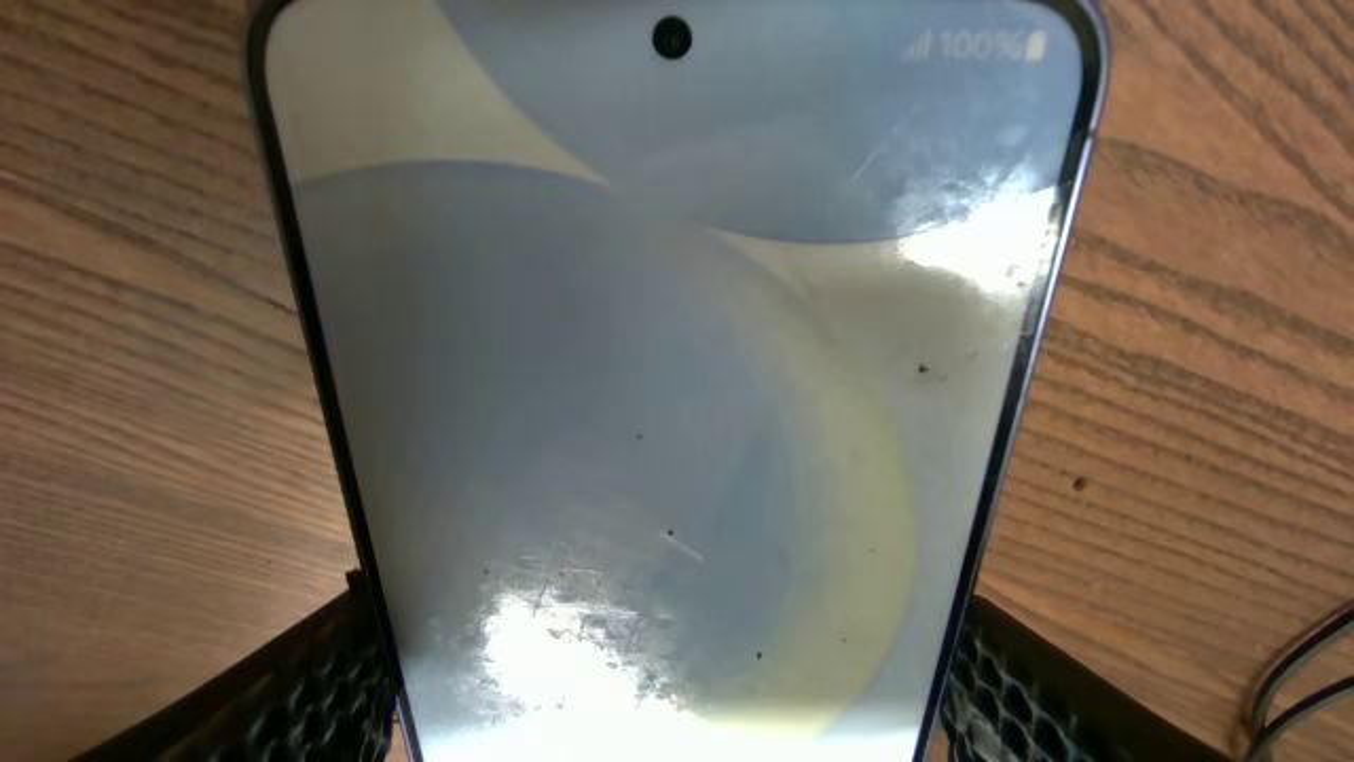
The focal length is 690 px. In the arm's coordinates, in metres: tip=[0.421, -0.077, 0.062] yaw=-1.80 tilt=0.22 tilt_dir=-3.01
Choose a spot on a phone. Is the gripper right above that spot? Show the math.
Phone: at (673, 223)
Going straight down, the gripper lands at: (672, 625)
Gap right in the image ≈ 0.000 m
Gap up in the image ≈ 0.057 m
Image right, in the arm's axes = (cos(yaw), sin(yaw)) = (cos(-1.80), sin(-1.80)) = (-0.227, -0.974)
Image up, in the arm's axes = (-sin(yaw), cos(yaw)) = (0.974, -0.227)
Move = gap right × image right + gap up × image up = 0.000 × (-0.227, -0.974) + 0.057 × (0.974, -0.227) = (0.056, -0.013) m
New position = tip + move = (0.421, -0.077) + (0.056, -0.013) = (0.477, -0.090) m
Length of the move = √(0.056² + (-0.013)²) = 0.057 m
Lined up (within 0.02 m)? 0.057 ≥ 0.02, so no
